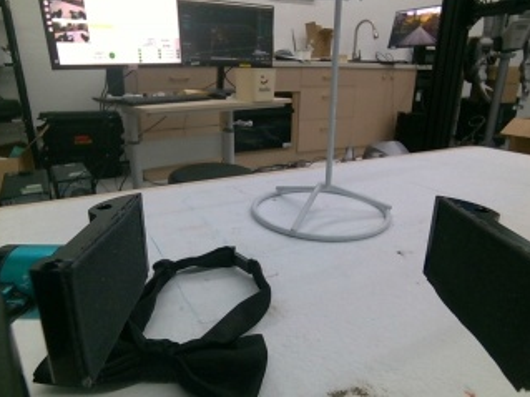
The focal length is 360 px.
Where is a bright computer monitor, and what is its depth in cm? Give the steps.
Location: (107, 34)
Endpoints: (49, 45), (178, 45)
Span in the image = 178 - 49 = 129 px
True span ≈ 56.5 cm
Distance = focal length * true span / span in the image = 360 * 56.5 / 129 = 157.7 cm
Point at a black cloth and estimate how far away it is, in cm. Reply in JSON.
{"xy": [215, 364], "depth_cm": 15.6}
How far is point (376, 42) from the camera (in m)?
3.519
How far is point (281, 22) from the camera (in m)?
3.081
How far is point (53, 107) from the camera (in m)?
2.650
